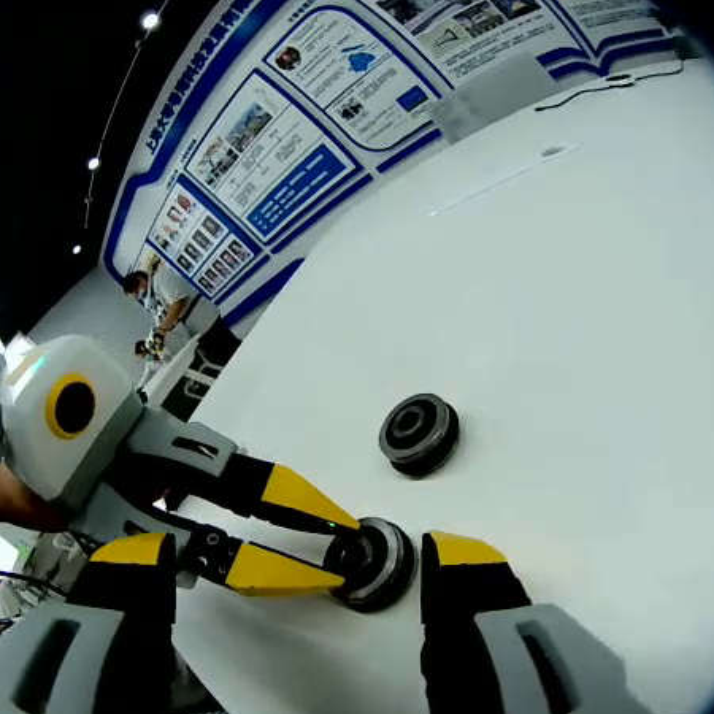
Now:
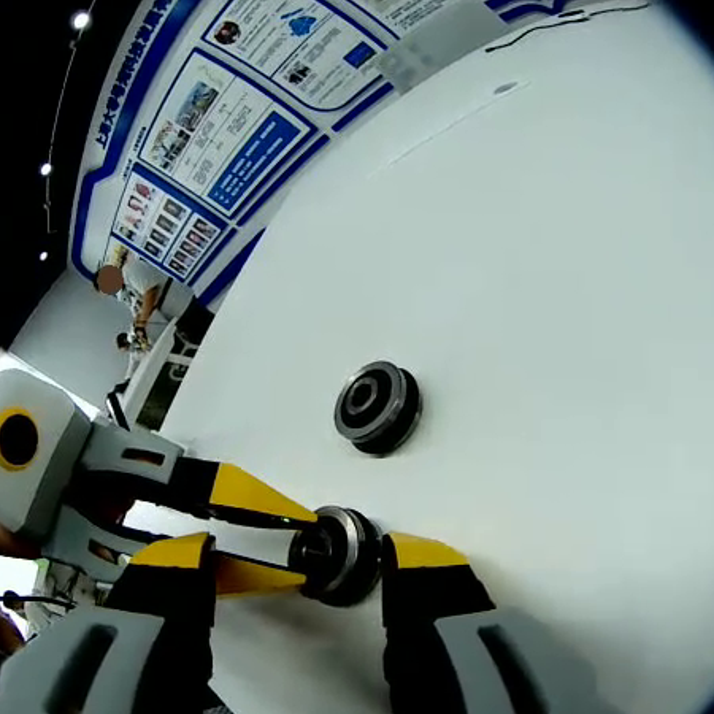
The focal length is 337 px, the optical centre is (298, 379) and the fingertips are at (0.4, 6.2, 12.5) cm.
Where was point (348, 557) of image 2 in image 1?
[386, 565]
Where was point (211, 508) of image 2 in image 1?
[259, 506]
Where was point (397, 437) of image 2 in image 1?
[435, 462]
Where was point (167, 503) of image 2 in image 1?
[206, 496]
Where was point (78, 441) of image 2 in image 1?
[128, 422]
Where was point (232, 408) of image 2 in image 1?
[265, 424]
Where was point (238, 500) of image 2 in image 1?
[290, 501]
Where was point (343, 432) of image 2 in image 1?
[386, 452]
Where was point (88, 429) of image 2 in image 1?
[139, 412]
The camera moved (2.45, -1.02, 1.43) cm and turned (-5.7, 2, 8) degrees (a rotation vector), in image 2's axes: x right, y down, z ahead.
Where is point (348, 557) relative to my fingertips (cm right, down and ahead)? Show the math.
Same point in image 1: (386, 565)
Lens distortion: too large to triangulate
Estimated depth ≈ 11.3 cm
Right of the camera ≈ 1.9 cm
Down from the camera ≈ 6.7 cm
From the fingertips = (right, down, depth) - fingertips = (1.9, 6.7, 11.3) - (0.4, 6.2, 12.5) = (1.5, 0.5, -1.2) cm
Would the fingertips close on that exact spot? yes
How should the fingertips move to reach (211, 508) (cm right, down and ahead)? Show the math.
Same point in image 1: (259, 506)
Lens distortion: too large to triangulate
Estimated depth ≈ 13.4 cm
Right of the camera ≈ -3.7 cm
Down from the camera ≈ 5.5 cm
From the fingertips = (right, down, depth) - fingertips = (-3.7, 5.5, 13.4) - (0.4, 6.2, 12.5) = (-4.1, -0.7, 0.9) cm
Would the fingertips close on that exact spot? maybe
